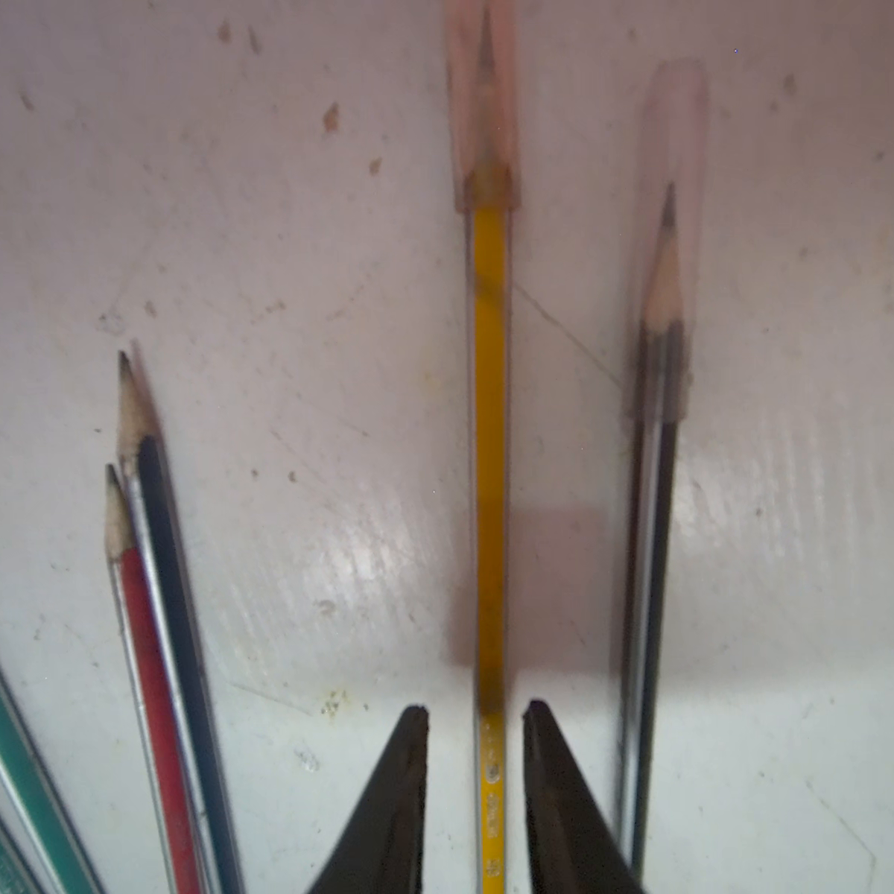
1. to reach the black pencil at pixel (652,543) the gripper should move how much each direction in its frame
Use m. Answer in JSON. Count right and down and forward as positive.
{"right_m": 0.032, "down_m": -0.029, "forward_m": 0.017}
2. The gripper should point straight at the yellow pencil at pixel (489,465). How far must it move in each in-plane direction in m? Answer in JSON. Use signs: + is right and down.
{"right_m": 0.001, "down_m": -0.043}
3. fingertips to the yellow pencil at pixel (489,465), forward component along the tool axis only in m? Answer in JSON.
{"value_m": 0.021}
